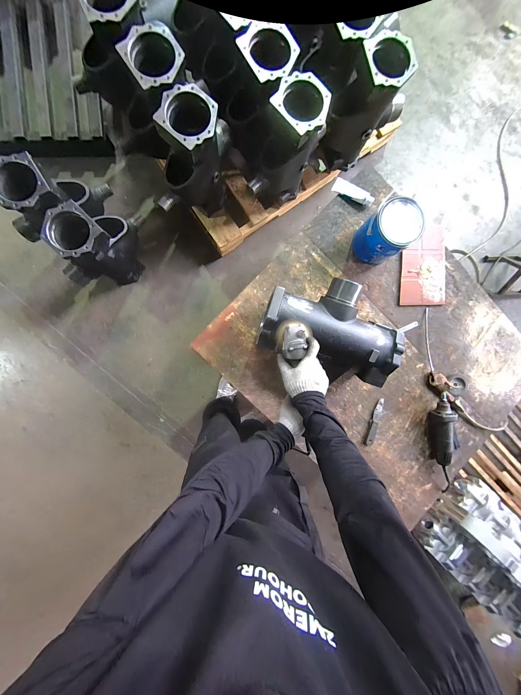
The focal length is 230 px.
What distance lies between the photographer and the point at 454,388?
0.899 meters

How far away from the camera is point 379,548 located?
28.9 centimetres

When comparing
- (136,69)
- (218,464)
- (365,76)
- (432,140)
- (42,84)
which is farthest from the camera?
(432,140)

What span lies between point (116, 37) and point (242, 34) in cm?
39.7

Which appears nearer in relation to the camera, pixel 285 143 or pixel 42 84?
pixel 285 143

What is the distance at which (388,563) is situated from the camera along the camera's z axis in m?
0.273

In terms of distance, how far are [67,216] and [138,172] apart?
0.586m

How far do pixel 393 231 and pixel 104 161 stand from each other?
4.707ft

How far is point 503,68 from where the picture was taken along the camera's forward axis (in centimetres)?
152.0

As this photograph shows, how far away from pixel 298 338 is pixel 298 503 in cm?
43.0

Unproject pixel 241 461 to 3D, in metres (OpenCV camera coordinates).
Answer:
(-0.036, 0.213, 0.427)

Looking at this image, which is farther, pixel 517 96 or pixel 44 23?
pixel 517 96

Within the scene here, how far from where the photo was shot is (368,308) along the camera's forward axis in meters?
0.858

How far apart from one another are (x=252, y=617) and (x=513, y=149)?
2702 millimetres

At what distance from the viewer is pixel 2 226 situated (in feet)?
3.748

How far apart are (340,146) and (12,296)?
1799 millimetres

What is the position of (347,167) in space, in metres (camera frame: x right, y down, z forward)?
(0.459, -0.957, 1.214)

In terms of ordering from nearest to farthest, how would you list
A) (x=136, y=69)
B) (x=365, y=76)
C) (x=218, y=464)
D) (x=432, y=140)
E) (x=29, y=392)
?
(x=218, y=464) < (x=136, y=69) < (x=365, y=76) < (x=29, y=392) < (x=432, y=140)

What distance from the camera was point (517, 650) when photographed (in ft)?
4.406

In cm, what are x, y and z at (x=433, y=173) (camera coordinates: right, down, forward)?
(111.8, -112.3, 147.5)

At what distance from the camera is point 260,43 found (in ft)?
2.482

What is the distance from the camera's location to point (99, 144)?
1.133 m

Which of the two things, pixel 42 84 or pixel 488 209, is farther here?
pixel 488 209
